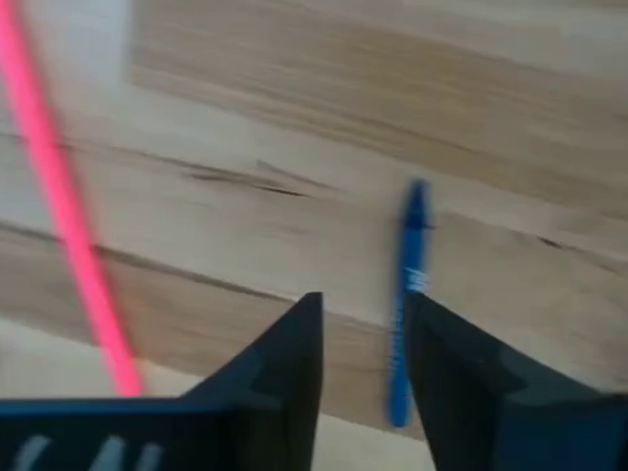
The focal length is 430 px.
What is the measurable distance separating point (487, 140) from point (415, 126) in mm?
21

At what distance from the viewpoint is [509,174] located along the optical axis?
12.1cm

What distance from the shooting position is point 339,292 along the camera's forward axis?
0.144 meters

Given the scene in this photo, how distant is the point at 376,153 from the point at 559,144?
0.168ft

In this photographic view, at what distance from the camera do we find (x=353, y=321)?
0.147 metres

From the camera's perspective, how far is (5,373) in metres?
0.182

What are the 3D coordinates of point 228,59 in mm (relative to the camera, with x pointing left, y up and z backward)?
(24, 50, -122)

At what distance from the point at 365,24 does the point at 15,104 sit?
112 millimetres

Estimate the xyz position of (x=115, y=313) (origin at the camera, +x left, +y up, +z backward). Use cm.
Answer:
(7.5, -2.9, -16.2)

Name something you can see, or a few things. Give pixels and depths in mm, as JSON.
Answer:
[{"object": "blue pen", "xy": [411, 249], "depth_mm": 133}, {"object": "pink-red stick", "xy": [59, 208], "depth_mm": 148}]

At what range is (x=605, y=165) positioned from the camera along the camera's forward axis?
0.380 ft

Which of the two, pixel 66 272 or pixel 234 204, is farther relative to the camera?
pixel 66 272

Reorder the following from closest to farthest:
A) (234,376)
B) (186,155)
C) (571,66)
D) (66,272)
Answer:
(234,376) → (571,66) → (186,155) → (66,272)

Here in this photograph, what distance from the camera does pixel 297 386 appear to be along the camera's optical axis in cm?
6.4

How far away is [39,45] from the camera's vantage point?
129 mm

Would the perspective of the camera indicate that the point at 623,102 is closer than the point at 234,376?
No

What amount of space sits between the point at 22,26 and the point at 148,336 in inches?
4.30

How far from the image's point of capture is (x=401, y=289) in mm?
139
